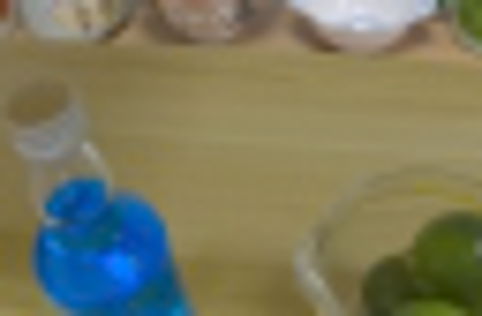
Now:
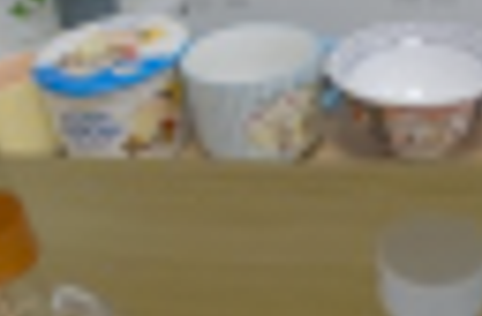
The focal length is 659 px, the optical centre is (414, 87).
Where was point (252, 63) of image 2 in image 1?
out of view
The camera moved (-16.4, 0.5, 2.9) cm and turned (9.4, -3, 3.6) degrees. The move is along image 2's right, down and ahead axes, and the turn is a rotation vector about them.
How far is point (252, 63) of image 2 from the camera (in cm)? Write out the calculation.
In image 1: out of view, so can't triangulate
Depth ≈ 55.0 cm
